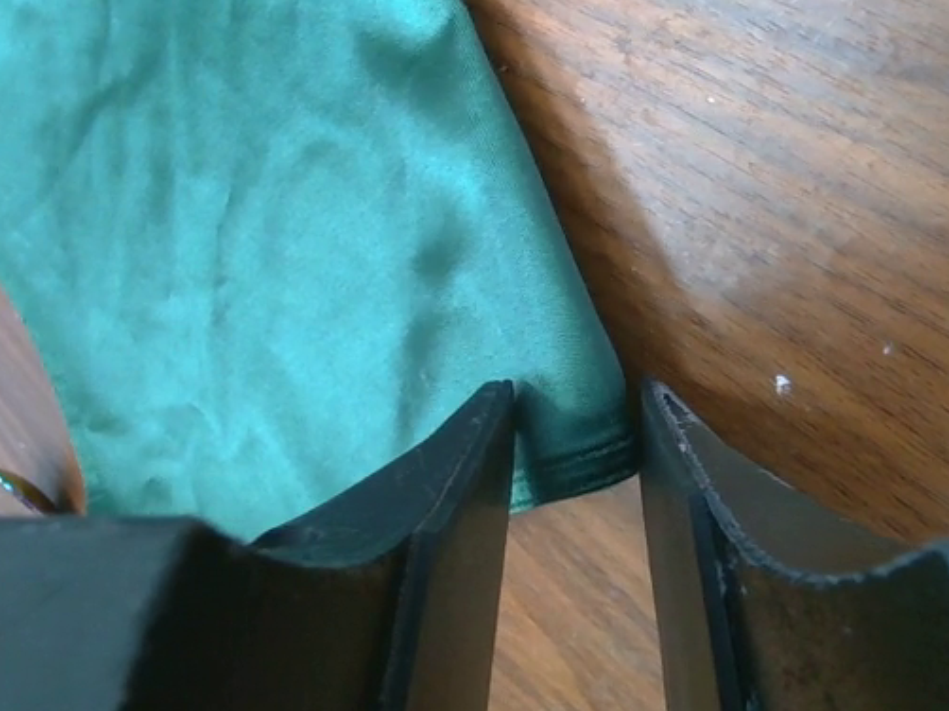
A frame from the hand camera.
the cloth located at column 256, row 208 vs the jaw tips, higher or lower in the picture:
higher
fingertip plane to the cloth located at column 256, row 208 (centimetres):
7.2
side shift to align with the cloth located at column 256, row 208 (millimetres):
90 left
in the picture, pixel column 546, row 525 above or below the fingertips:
below
